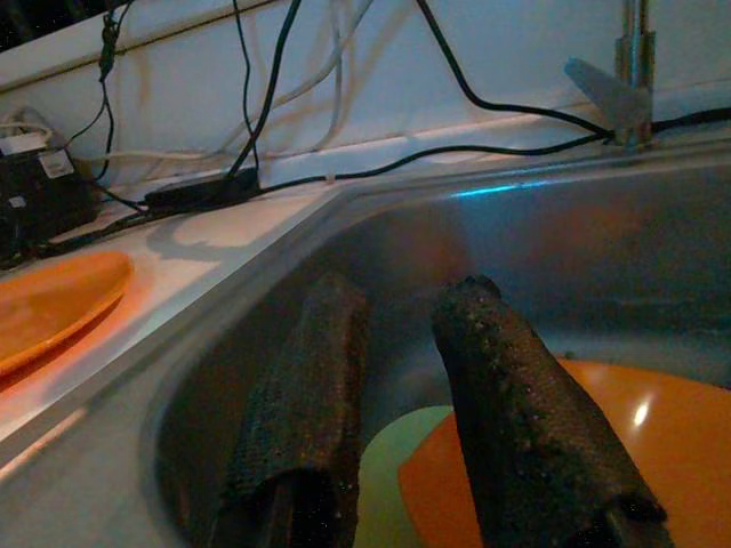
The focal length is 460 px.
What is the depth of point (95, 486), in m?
0.148
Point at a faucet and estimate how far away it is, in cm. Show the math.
Location: (623, 96)
Edges: (567, 74), (652, 74)
Size in the image = 652 - 567 = 85 px
Physical size ≈ 6.6 cm
Depth = focal length × physical size / size in the image = 460 × 6.6 / 85 = 35.7 cm
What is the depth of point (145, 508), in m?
0.135
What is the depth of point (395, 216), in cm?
41.3
